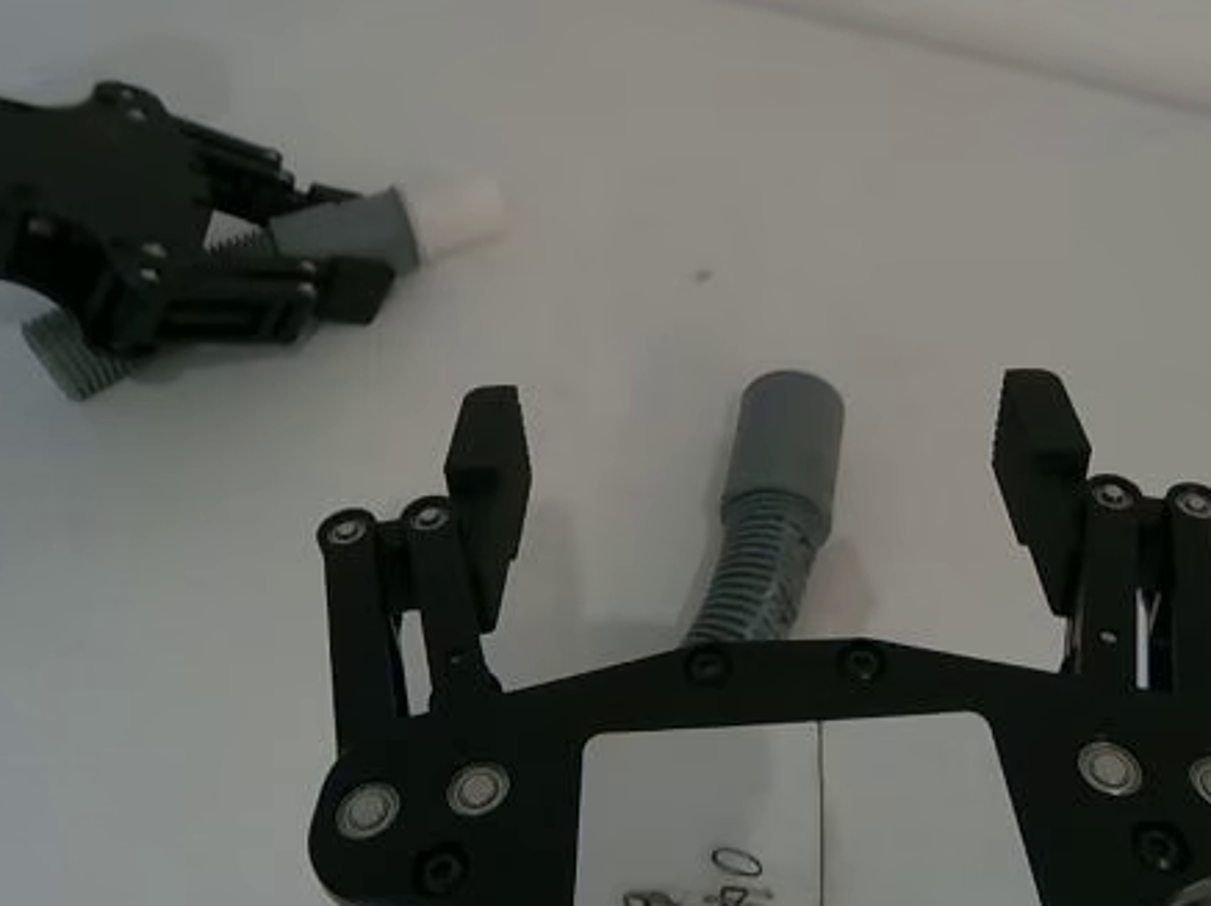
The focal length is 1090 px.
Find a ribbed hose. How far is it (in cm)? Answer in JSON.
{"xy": [777, 511], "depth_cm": 24.4}
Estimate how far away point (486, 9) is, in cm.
42.0
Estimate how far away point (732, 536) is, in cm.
24.6
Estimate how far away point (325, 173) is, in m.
0.357
